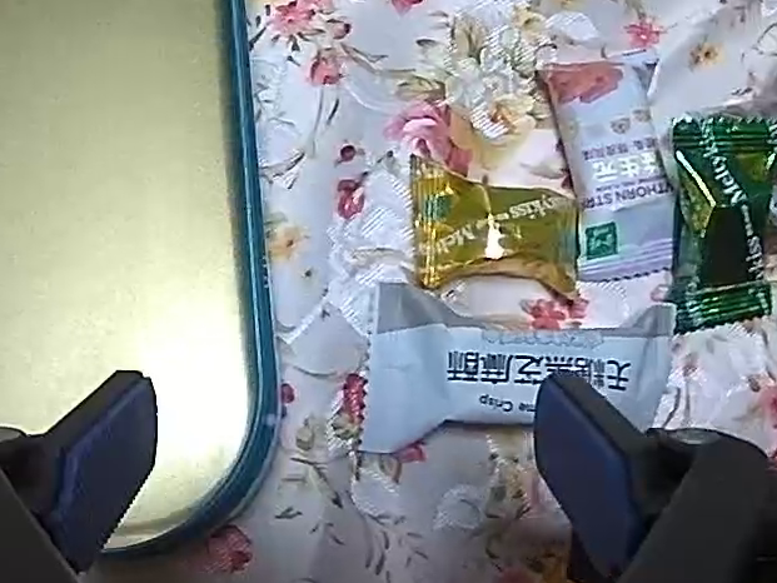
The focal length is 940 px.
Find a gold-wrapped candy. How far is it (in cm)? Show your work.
Pixel: (468, 229)
Opposite edges: (414, 222), (575, 230)
Size in the image = √((575 − 414)² + (230 − 222)²) = 161 px
Physical size ≈ 4.3 cm
Distance from the camera = focal length × physical size ÷ size in the image = 940 × 4.3 ÷ 161 = 25.1 cm
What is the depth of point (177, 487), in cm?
22.4
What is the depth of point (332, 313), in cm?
23.7
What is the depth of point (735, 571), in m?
0.071
